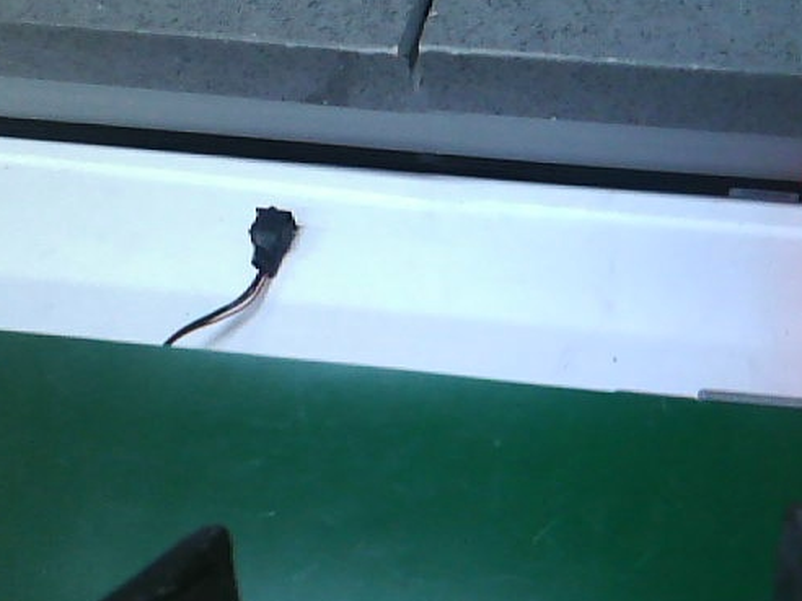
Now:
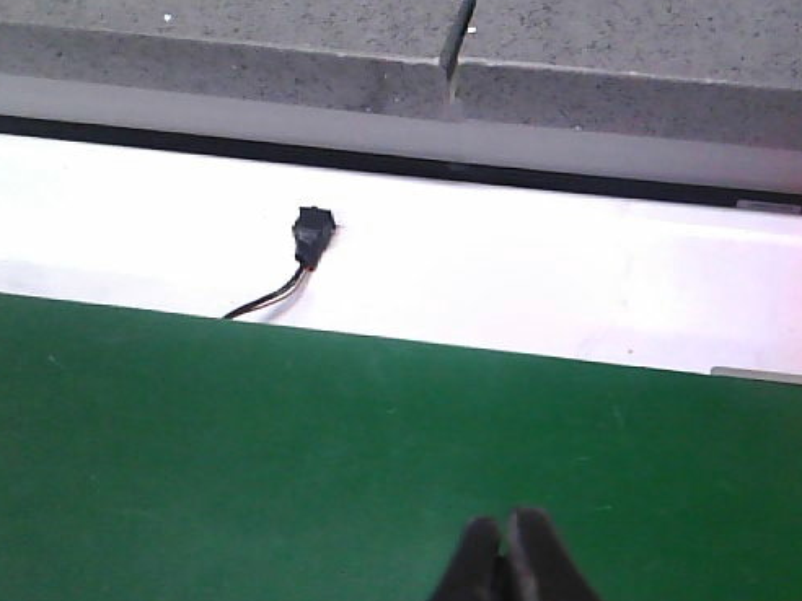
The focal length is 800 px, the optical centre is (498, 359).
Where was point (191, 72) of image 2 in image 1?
[132, 65]
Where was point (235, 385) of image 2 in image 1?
[179, 423]
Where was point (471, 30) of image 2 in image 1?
[434, 13]
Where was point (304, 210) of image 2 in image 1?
[261, 212]
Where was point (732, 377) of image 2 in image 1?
[722, 401]
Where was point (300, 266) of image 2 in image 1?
[259, 273]
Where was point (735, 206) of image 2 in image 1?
[728, 194]
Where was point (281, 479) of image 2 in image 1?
[229, 531]
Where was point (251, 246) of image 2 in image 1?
[207, 253]
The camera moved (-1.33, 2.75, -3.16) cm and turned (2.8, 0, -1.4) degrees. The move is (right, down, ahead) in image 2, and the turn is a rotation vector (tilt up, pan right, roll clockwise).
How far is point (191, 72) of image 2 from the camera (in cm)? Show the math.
Same point in image 1: (132, 65)
Lens distortion: small
Corrected for the turn = (132, 65) rotated by (-2.8, 0, 1.4) degrees = (145, 100)
Parallax in x = 145 - 191 = -46 px
Pixels from centre = 145 - 498 = -353 px
Depth = (focal length * move right - pixels from centre * move ahead) / parallax = (800 * (-1.33) - (-353) * (-3.16)) / (-46) = (-1064 - 1115.48) / (-46) = -2179.48 / (-46) = 47.4 cm
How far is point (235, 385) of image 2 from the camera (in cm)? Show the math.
Same point in image 1: (179, 423)
Lens distortion: small
Corrected for the turn = (179, 423) rotated by (-2.8, 0, 1.4) degrees = (175, 455)
Parallax in y = 455 - 385 = 70 px
Pixels from centre = 455 - 359 = 96 px
Depth = (focal length * move down - pixels from centre * move ahead) / parallax = (800 * 2.75 - 96 * (-3.16)) / 70 = (2200 - (-303.36)) / 70 = 2503.36 / 70 = 35.8 cm
